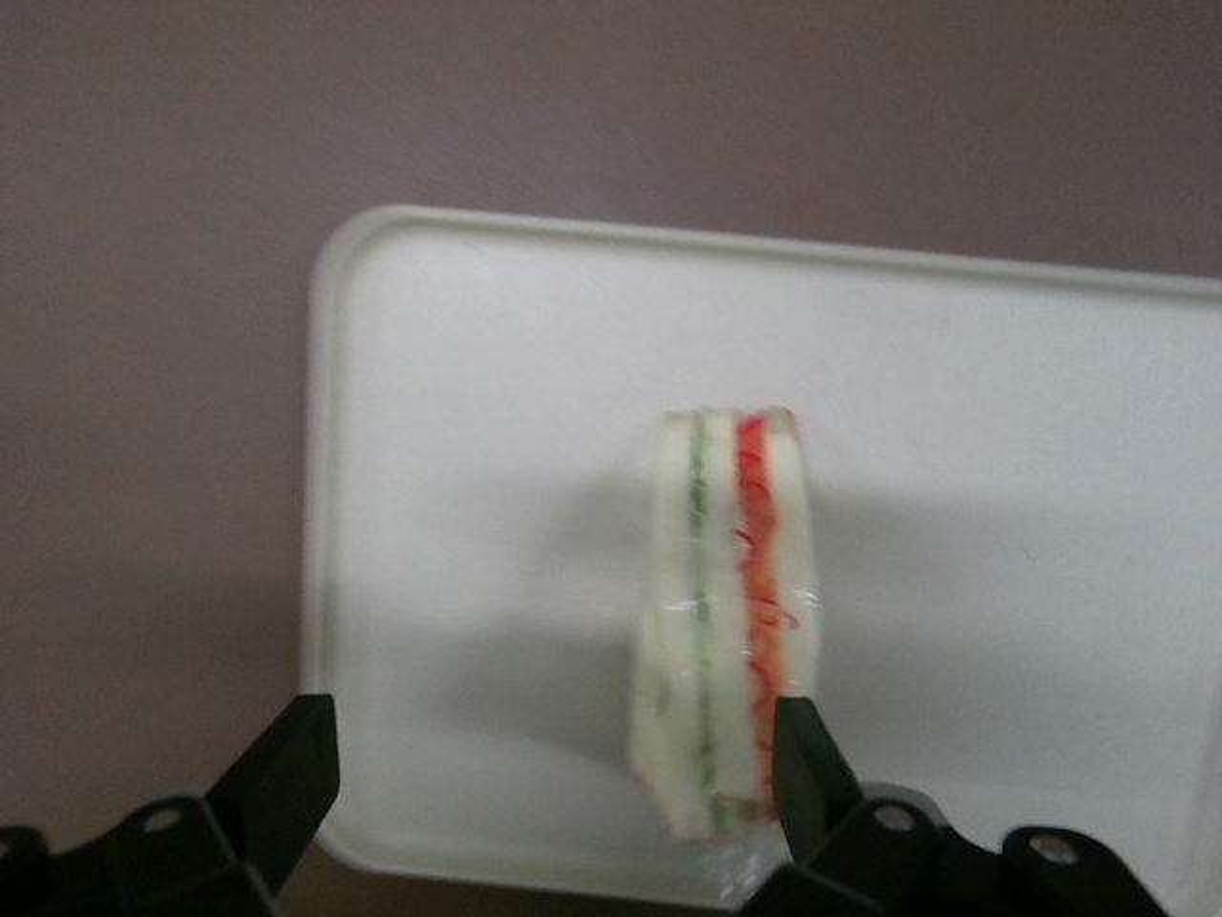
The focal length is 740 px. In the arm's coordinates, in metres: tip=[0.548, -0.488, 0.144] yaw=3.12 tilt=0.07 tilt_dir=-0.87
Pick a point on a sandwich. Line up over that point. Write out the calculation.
Sandwich: pixel (730, 612)
Going straight down, the gripper lands at: (598, 560)
Error right in the picture ≈ 0.045 m
Error up in the picture ≈ -0.001 m
Picture right, in the arm's axes = (cos(yaw), sin(yaw)) = (cos(3.12), sin(3.12)) = (-1.000, 0.022)
Picture up, in the arm's axes = (-sin(yaw), cos(yaw)) = (-0.022, -1.000)
Move = error right × picture right + error up × picture up = 0.045 × (-1.000, 0.022) + (-0.001) × (-0.022, -1.000) = (-0.045, 0.002) m
New position = tip + move = (0.548, -0.488) + (-0.045, 0.002) = (0.503, -0.486) m
Length of the move = √((-0.045)² + 0.002²) = 0.045 m
Lined up before the move (within 0.02 m)? 0.045 ≥ 0.02, so no
